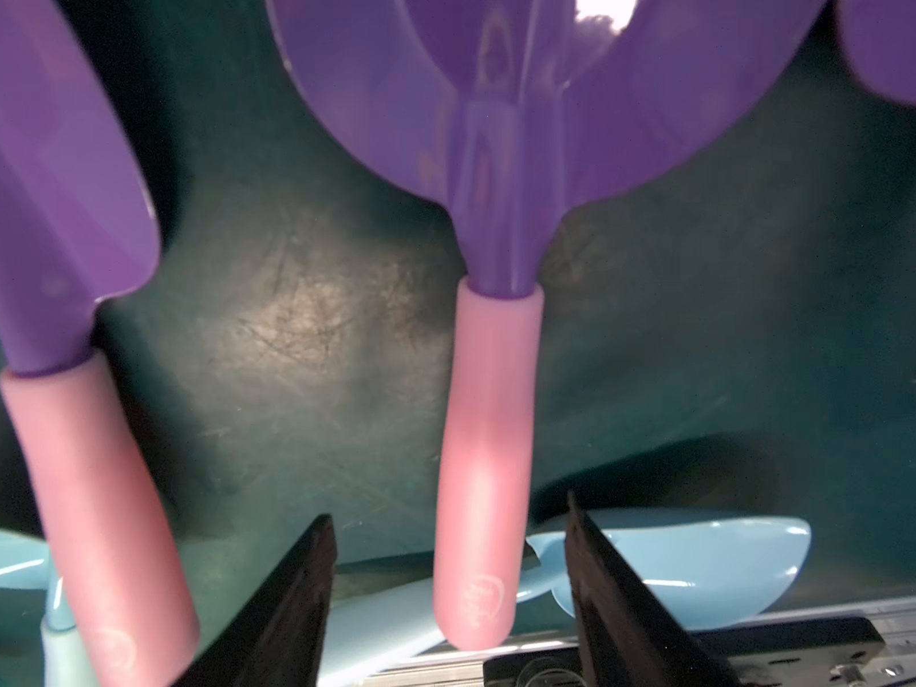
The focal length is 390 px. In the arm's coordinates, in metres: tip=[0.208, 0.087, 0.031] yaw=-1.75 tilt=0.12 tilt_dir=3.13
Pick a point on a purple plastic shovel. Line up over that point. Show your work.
Purple plastic shovel: at (25, 222)
Where the gripper would land: (445, 546)
Error right in the image ~ -0.081 m
Error up in the image ~ 0.070 m
Image right, in the arm's axes = (cos(yaw), sin(yaw)) = (cos(-1.75), sin(-1.75)) = (-0.178, -0.984)
Image up, in the arm's axes = (-sin(yaw), cos(yaw)) = (0.984, -0.178)
Move = error right * image right + error up * image up = -0.081 * (-0.178, -0.984) + 0.070 * (0.984, -0.178) = (0.083, 0.067) m
Goal = tip + move = (0.208, 0.087) + (0.083, 0.067) = (0.291, 0.154) m
Length of the move = sqrt(0.083**2 + 0.067**2) = 0.107 m
Lined up before moving (within 0.02 m)? 0.107 >= 0.02, so no
